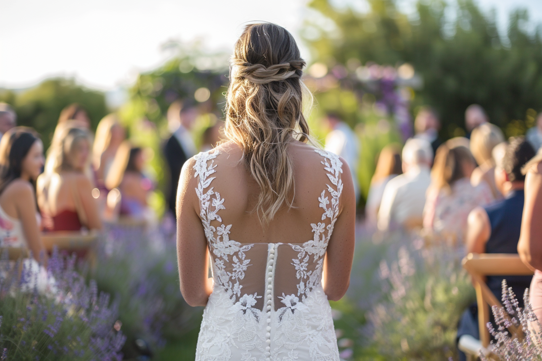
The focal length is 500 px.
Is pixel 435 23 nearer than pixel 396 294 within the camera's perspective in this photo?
No

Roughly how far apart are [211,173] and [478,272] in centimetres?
168

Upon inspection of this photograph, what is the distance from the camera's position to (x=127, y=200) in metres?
6.42

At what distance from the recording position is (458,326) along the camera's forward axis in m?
3.38

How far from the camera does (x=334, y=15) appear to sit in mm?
16859

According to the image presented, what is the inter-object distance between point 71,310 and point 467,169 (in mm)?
3526

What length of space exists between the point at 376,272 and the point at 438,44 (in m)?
10.2

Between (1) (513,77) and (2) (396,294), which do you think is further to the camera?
(1) (513,77)

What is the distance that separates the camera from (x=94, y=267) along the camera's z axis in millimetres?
3576

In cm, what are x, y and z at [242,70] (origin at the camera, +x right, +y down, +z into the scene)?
(-10, -39, 176)

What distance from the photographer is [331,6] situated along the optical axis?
17016 millimetres

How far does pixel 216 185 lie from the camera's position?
1.75m

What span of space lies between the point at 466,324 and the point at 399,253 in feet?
5.20

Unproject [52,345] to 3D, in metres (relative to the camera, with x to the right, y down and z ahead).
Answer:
(-0.98, 0.74, 2.24)

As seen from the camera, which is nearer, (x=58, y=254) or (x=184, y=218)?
(x=184, y=218)

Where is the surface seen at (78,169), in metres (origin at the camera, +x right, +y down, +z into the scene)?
(-1.55, -0.09, 4.02)

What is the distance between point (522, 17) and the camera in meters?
13.3

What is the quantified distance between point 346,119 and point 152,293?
27.7ft

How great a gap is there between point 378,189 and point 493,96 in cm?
757

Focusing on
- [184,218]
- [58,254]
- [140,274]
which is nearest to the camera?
[184,218]

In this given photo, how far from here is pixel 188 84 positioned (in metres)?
8.42

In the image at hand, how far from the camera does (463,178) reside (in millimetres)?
4555

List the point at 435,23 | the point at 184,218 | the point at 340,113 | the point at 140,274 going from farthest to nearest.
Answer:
1. the point at 435,23
2. the point at 340,113
3. the point at 140,274
4. the point at 184,218
